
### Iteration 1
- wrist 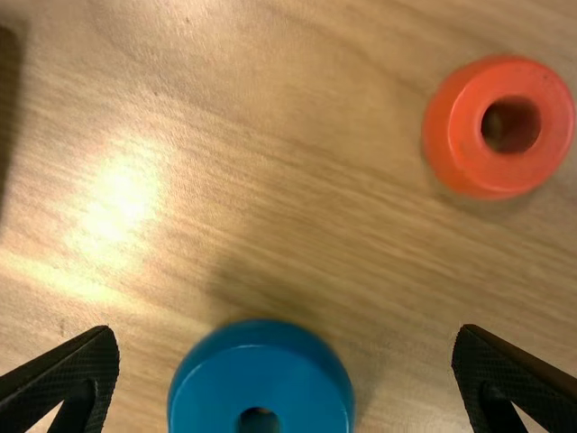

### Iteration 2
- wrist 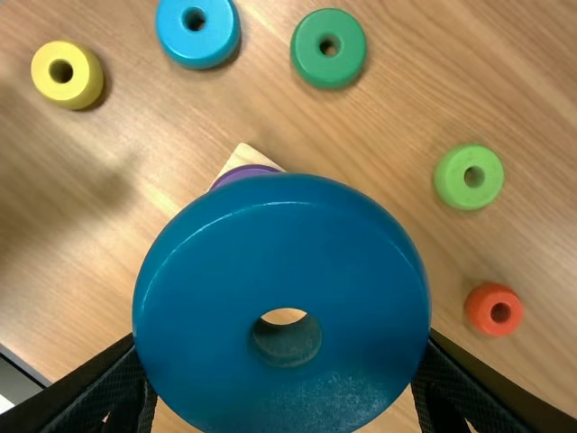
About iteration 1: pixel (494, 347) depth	0.076 m
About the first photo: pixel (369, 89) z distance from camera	0.119 m
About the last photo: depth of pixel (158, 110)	0.280 m
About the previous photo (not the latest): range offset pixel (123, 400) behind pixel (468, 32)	0.026 m
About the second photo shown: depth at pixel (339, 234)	0.069 m
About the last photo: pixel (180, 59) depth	0.261 m
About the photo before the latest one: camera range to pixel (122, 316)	0.135 m
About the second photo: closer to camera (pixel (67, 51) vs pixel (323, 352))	Pixel (323, 352)
